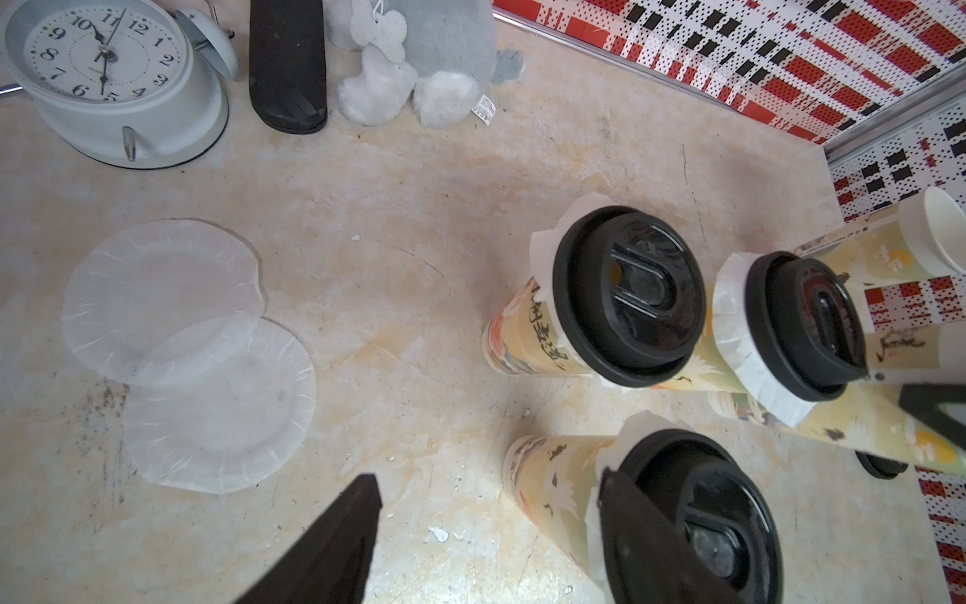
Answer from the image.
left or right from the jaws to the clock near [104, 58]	Left
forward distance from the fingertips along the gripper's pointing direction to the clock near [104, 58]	22 cm
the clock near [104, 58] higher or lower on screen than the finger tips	Higher
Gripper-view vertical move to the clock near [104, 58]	Up
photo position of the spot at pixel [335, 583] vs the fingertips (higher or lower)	Lower
